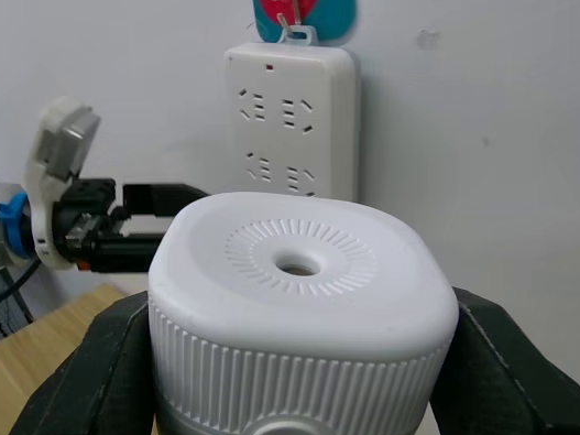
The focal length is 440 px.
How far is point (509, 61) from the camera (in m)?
0.19
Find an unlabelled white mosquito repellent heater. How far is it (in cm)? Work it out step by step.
Location: (298, 287)
Opposite edges: (153, 355), (446, 355)
Apparent span = 446 - 153 = 293 px
Actual span: about 4.9 cm
Depth = focal length * actual span / apparent span = 440 * 4.9 / 293 = 7.4 cm
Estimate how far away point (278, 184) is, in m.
0.28
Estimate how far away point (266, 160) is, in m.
0.28
